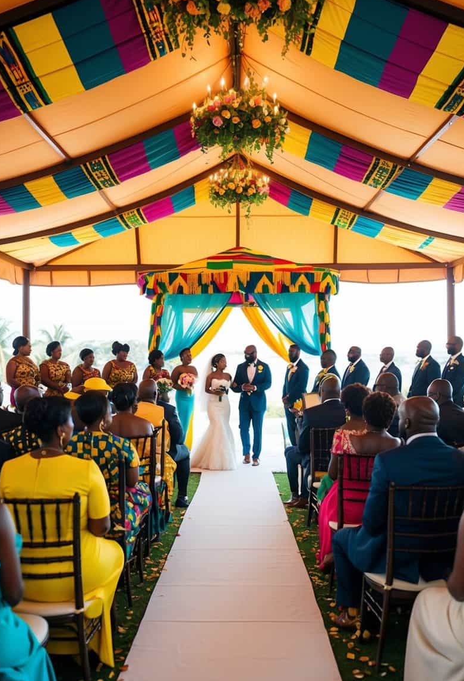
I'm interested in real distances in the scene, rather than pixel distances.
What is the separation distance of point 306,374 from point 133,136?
3.75 meters

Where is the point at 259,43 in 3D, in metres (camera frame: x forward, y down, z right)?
(5.29, -2.82, 0.26)

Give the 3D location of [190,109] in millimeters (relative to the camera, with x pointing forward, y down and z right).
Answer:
(6468, -2680, -482)

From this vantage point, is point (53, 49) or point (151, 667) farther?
point (53, 49)

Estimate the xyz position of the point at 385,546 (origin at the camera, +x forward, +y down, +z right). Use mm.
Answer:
(2670, 999, 744)

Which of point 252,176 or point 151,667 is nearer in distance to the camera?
point 151,667

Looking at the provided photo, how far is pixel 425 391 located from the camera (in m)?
7.23

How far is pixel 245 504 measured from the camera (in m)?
5.76

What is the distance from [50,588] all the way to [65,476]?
0.48 meters

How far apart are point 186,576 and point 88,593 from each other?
4.79ft

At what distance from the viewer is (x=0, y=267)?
911 cm

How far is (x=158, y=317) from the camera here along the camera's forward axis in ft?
28.1

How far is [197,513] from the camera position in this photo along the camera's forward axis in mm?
5500

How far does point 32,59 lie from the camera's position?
158 inches

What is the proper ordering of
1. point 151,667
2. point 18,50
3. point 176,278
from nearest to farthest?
point 151,667
point 18,50
point 176,278

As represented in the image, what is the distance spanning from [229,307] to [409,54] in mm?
5282

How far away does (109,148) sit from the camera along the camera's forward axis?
622 centimetres

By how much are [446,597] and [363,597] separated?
0.86 m

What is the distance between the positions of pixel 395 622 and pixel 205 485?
3.73 m

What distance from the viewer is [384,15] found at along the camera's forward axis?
12.3ft

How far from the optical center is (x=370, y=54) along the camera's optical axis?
4153 mm

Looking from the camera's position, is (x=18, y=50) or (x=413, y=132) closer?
(x=18, y=50)

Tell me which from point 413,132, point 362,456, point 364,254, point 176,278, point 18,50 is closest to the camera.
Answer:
point 362,456
